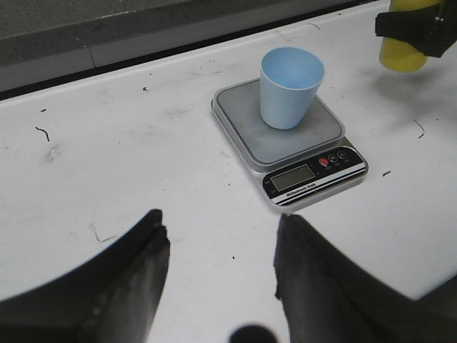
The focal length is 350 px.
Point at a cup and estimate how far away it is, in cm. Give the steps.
Pixel: (293, 71)
Edges: (292, 47), (292, 127)
Span in the image = 127 - 47 = 80 px
Real span: about 9.8 cm
Distance from the camera = focal length * real span / span in the image = 350 * 9.8 / 80 = 42.9 cm
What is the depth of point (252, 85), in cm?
50.7
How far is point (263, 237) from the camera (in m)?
0.407
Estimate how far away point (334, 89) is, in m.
0.569
